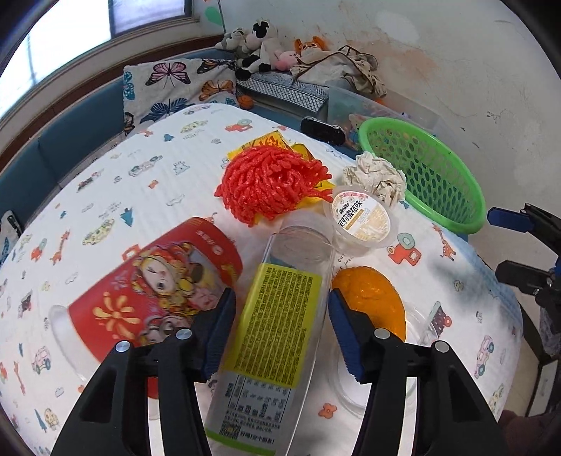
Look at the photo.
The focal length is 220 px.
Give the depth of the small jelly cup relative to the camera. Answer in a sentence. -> In camera coordinates, the small jelly cup has a depth of 6.9 inches.
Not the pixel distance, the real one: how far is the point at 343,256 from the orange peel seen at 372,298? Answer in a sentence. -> The straight-line distance between the point at 343,256 and the orange peel seen at 372,298 is 2.2 inches.
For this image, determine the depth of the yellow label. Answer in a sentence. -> The yellow label appears at a camera distance of 3.8 inches.
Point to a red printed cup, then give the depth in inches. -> 154,281, 3.7 inches
